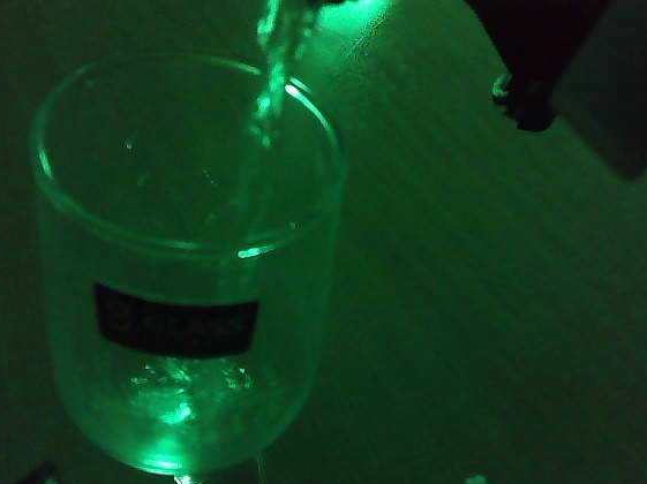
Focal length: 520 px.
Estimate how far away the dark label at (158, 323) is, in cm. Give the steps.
Physical span: about 2.9 cm
Opposite edges: (97, 317), (254, 333)
Span in pixels = sqrt((254 - 97)^2 + (333 - 317)^2) = 158 px
Distance = focal length * physical span / span in pixels = 520 * 2.9 / 158 = 9.5 cm
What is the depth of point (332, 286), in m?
0.360
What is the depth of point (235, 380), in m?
0.117
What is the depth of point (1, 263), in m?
0.330
